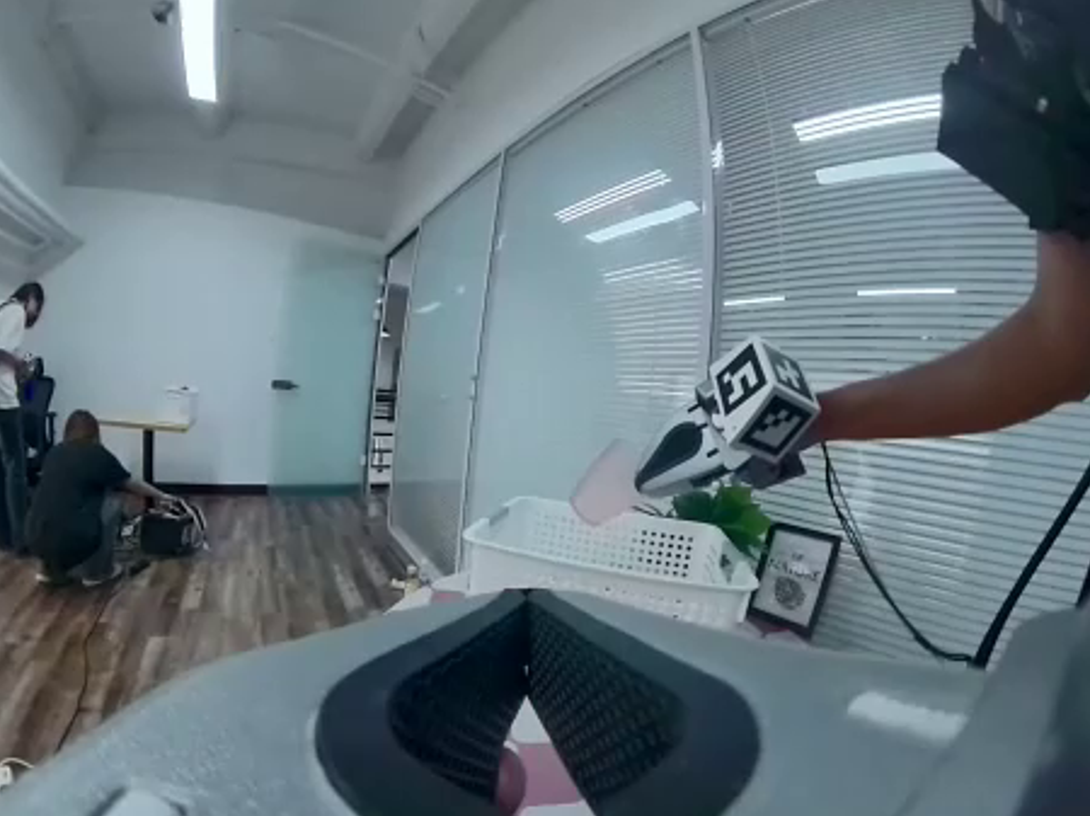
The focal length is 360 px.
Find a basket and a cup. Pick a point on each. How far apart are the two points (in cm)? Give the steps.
Basket: pixel (614, 546), depth ≈ 61.0 cm
Cup: pixel (609, 485), depth ≈ 41.9 cm
Offset across the image ≈ 15.6 cm
Depth offset = 61.0 − 41.9 = 19.1 cm
Distance = √(offset across the image² + depth offset²) = √(15.6² + 19.1²) = 24.7 cm
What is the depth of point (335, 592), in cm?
171.0
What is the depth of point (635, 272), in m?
1.045
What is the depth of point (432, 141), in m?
2.534
